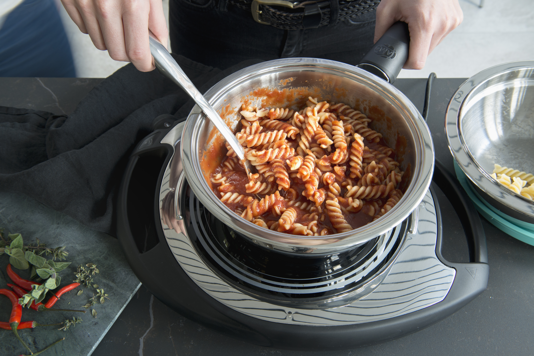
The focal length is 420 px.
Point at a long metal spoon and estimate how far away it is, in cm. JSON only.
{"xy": [193, 92], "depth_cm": 39.2}
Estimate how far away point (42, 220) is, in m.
0.486
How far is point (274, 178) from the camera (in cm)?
44.1
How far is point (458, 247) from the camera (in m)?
0.471
